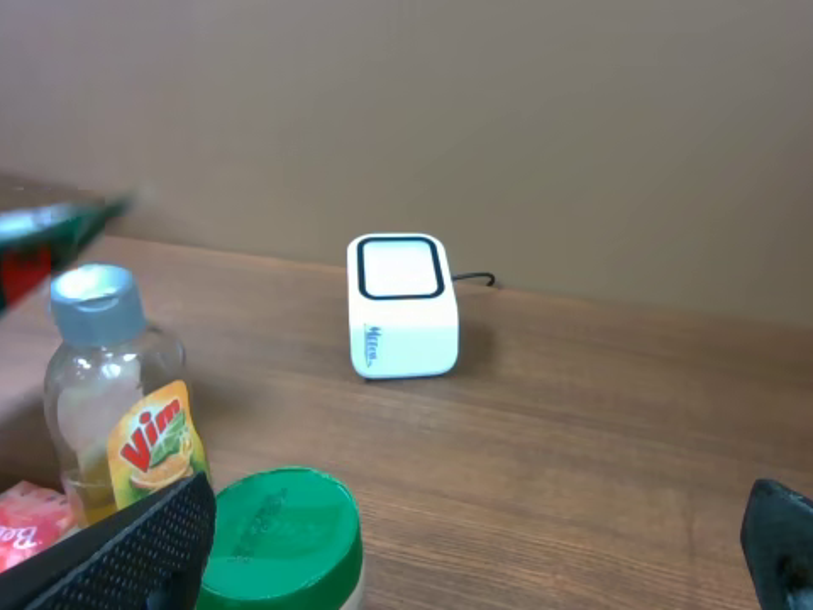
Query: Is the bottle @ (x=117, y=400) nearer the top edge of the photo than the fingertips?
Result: yes
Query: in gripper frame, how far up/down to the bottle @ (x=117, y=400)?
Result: 6.2 centimetres down
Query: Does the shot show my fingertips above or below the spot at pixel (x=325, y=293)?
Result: below
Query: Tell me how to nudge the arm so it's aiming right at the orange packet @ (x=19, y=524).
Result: 22.9 centimetres left, 14.0 centimetres down
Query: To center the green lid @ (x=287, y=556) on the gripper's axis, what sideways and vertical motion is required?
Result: 7.2 centimetres left, 9.9 centimetres down
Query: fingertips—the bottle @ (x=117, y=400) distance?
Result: 20.5 centimetres
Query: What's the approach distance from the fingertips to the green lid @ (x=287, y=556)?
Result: 7.4 centimetres
